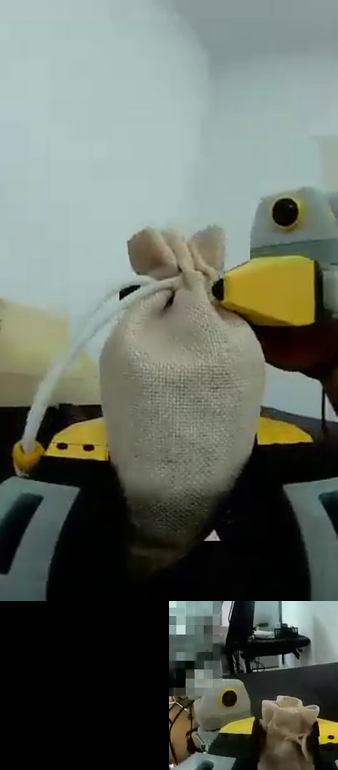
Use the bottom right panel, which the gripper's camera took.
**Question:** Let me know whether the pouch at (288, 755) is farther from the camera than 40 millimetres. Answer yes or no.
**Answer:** yes

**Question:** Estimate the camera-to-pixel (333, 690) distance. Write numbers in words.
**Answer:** four hundred sixty-one millimetres

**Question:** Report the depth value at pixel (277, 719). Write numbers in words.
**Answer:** one hundred one millimetres

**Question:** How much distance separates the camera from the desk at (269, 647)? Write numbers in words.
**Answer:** one thousand two hundred seventy-nine millimetres

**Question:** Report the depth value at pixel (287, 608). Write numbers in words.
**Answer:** one thousand eight hundred seventy-three millimetres

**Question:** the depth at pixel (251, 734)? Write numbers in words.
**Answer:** ninety-two millimetres

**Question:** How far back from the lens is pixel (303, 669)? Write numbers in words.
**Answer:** six hundred fifty-eight millimetres

